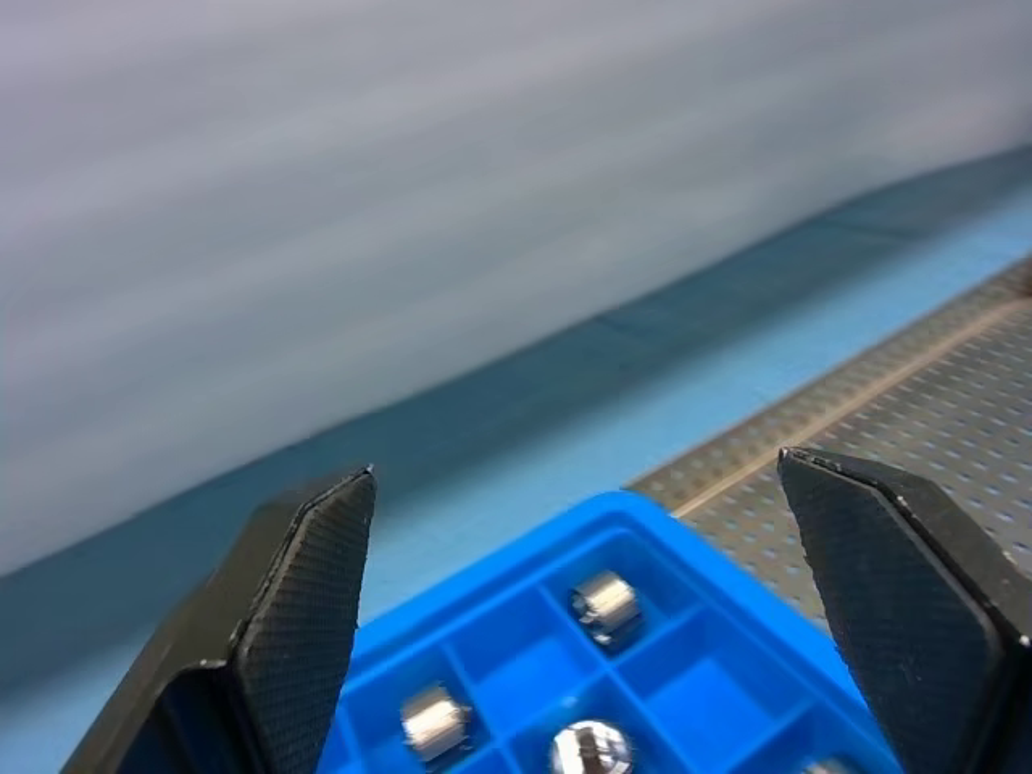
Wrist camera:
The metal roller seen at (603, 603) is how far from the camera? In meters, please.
~0.295 m

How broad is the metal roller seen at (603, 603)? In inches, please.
~1.1 in

